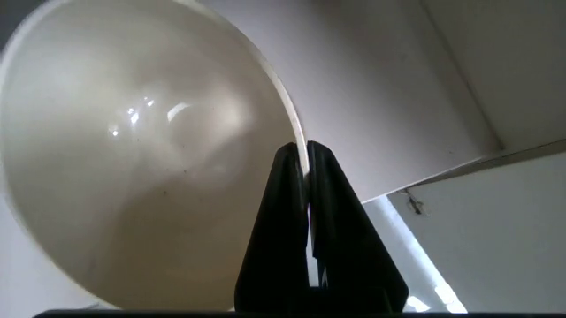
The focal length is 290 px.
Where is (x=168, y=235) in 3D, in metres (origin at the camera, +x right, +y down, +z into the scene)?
(-0.072, 0.050, 0.185)

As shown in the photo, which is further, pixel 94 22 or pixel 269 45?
pixel 269 45

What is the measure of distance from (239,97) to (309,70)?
0.244 ft

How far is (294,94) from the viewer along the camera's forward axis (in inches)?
8.69

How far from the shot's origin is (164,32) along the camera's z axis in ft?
0.48

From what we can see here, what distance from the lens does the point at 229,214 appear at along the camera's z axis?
18.3cm

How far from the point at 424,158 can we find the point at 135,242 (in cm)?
19.5

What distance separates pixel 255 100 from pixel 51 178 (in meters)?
0.12

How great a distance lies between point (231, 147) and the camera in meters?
0.18

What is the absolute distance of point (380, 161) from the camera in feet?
0.66

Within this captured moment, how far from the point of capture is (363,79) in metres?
0.21

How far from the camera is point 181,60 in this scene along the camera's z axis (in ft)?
0.54

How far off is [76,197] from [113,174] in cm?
2.4

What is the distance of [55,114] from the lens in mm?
159

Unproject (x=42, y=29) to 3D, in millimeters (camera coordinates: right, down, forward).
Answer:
(-106, -57, 127)

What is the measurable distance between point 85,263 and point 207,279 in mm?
69

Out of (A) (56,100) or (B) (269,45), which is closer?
(A) (56,100)

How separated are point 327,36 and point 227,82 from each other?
0.10m

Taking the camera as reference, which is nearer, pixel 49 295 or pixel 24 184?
pixel 24 184

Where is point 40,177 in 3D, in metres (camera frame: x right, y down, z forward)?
(-0.133, 0.011, 0.158)

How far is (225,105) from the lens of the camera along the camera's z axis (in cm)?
17.8
